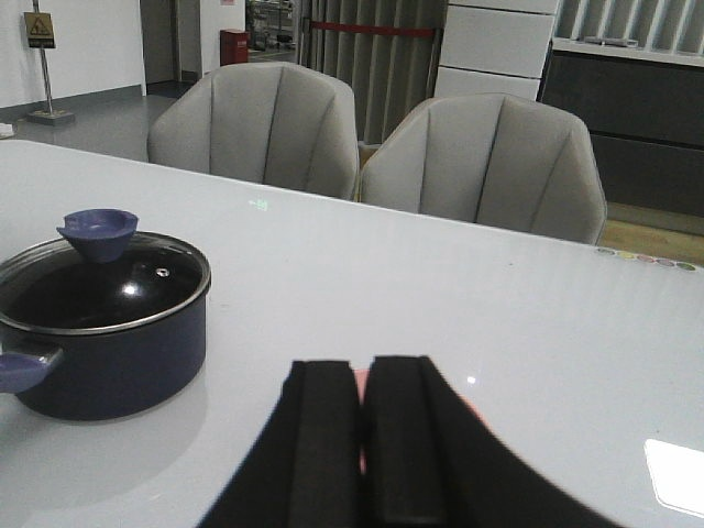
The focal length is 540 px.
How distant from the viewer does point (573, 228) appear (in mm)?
998

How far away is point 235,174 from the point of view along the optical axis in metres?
1.232

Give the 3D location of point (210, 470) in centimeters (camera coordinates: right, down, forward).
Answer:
(-10.8, 16.1, 40.1)

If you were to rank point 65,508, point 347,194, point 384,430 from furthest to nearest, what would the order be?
point 347,194 > point 65,508 > point 384,430

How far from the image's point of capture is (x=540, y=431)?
46.7cm

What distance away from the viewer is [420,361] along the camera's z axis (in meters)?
0.125

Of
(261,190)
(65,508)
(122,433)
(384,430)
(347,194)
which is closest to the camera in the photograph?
(384,430)

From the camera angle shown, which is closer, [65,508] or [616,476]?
[65,508]

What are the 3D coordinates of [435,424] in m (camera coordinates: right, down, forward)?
(0.014, 0.031, 0.097)

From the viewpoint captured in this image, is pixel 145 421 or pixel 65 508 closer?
pixel 65 508

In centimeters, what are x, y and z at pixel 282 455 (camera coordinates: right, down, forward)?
(-1.2, 3.3, 8.8)

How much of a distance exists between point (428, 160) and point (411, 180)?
5.6cm

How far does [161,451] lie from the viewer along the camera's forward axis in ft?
1.356

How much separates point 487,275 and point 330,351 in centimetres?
27.7

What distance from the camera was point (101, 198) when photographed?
0.854 m

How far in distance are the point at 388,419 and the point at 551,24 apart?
2852 mm

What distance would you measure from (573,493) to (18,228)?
737 mm

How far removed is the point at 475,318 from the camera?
621 millimetres

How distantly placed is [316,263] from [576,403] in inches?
13.97

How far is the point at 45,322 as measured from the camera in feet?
1.311

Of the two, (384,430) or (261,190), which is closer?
(384,430)

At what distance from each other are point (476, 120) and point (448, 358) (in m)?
0.704

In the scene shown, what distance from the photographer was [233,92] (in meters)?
1.200
